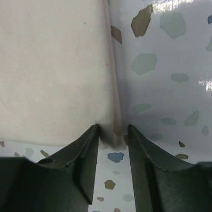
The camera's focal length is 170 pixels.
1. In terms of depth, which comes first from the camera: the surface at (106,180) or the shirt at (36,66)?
the shirt at (36,66)
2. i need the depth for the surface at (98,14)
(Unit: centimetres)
11.9 centimetres
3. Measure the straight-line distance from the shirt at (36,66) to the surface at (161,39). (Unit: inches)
4.2 inches
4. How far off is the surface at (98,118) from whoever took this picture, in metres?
0.153 metres
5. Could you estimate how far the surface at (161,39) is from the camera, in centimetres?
11.4 centimetres
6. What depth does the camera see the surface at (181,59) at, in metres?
0.114 metres
